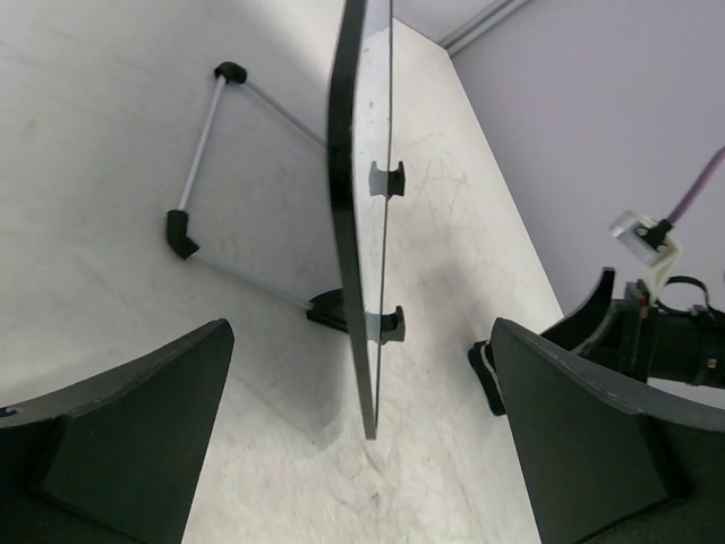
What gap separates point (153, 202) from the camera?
0.220 meters

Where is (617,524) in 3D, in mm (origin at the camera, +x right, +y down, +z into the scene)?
(44, 43, 77)

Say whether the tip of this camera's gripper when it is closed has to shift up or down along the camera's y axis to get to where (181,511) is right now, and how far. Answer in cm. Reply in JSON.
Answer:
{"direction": "down", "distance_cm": 4.2}

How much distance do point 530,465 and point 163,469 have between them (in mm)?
93

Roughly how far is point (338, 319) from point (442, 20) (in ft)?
2.229

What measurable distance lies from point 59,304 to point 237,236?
3.97 inches

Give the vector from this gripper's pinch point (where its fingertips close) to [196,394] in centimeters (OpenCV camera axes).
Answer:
(-4.4, 1.4, -3.0)

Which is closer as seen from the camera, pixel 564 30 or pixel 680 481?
pixel 680 481

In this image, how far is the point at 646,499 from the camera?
70 mm

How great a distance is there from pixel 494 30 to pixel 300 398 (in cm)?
79.7

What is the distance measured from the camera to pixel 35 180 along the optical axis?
18.2 cm

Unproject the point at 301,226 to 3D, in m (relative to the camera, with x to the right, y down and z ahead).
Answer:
(-0.044, -0.036, 0.304)

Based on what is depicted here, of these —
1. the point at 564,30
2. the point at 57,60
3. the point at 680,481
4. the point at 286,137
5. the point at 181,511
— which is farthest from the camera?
the point at 564,30

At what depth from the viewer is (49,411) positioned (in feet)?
0.244

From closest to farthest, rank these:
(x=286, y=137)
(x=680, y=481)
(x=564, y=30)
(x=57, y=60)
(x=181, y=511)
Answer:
(x=680, y=481)
(x=181, y=511)
(x=57, y=60)
(x=286, y=137)
(x=564, y=30)

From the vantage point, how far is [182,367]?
0.111 meters

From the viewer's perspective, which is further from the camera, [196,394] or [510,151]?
[510,151]

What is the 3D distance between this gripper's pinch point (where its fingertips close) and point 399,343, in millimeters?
203

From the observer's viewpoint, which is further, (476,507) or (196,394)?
(476,507)

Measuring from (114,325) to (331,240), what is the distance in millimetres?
166

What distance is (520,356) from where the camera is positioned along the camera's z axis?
0.126m

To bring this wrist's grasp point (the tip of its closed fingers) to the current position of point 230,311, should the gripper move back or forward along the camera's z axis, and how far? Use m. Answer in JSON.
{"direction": "forward", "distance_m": 0.085}

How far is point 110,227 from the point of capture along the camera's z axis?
0.199m

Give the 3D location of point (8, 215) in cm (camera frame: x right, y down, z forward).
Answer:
(-13.9, -2.4, 17.0)

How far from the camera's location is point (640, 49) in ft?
2.247

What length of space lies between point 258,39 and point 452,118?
1.323 ft

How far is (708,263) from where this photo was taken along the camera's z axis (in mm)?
685
